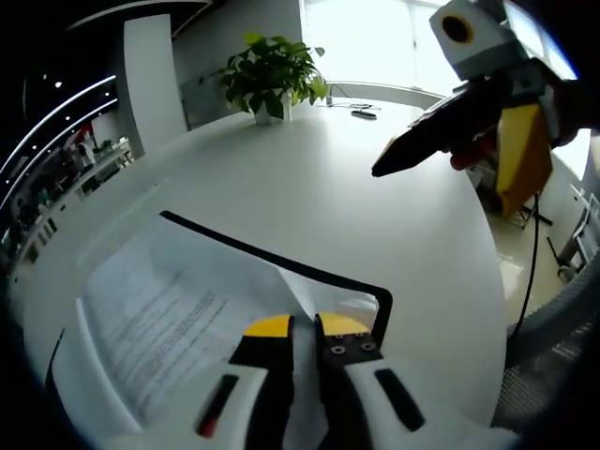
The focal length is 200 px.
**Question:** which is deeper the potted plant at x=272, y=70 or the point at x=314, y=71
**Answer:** The point at x=314, y=71.

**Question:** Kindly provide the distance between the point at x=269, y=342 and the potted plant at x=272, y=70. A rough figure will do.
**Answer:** 59 cm.

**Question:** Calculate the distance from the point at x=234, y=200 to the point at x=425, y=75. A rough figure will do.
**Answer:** 224 cm.

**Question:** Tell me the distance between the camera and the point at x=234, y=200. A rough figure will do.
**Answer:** 25 cm.

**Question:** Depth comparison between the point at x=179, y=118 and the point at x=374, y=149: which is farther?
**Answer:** The point at x=179, y=118.

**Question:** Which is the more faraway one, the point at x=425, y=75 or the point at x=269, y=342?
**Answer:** The point at x=425, y=75.

